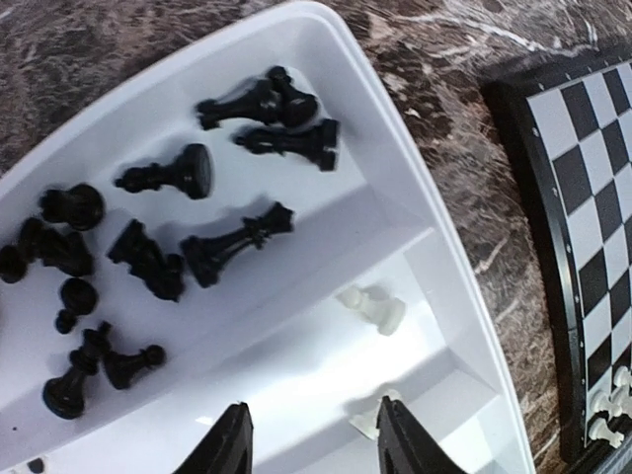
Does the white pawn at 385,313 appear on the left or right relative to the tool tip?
right

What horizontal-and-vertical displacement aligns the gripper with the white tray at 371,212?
right by 2.3 cm / up by 4.2 cm

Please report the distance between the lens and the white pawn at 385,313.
13.4 cm

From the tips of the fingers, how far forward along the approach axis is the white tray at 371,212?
6.3 cm

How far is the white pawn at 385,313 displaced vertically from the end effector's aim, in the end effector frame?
up by 0.4 cm

